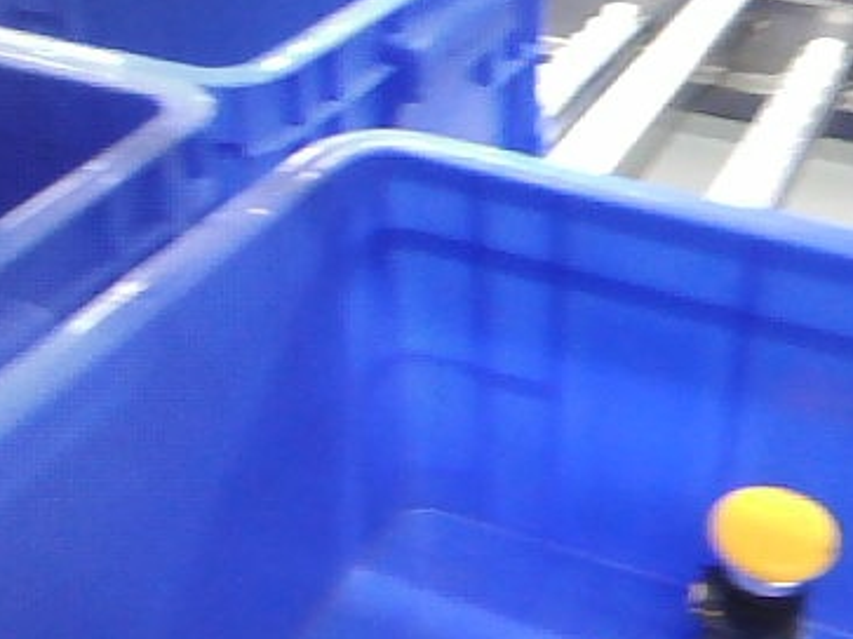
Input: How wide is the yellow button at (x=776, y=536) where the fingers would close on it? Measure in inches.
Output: It's about 1.6 inches across.
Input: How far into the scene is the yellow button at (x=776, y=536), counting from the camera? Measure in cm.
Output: Around 35.6 centimetres.
